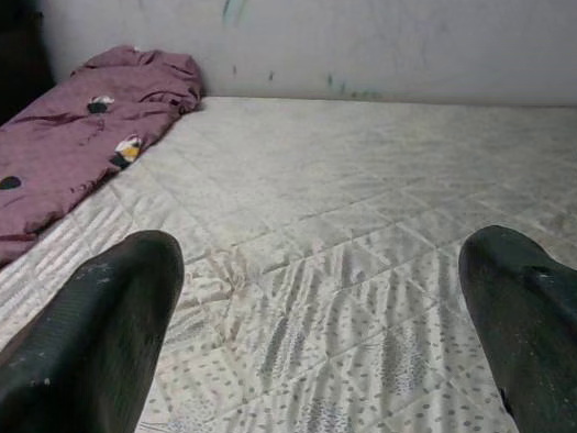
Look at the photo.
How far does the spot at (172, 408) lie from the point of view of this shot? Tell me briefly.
Depth: 49.7 centimeters.
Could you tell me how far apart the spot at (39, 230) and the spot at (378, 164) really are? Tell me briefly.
68.4 centimeters or so.
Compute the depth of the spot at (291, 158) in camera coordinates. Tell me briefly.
Estimated at 102.1 centimeters.
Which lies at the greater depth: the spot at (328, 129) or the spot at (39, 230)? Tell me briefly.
Looks like the spot at (328, 129).
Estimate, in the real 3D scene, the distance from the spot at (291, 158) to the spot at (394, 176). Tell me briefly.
About 23.6 centimeters, straight-line.
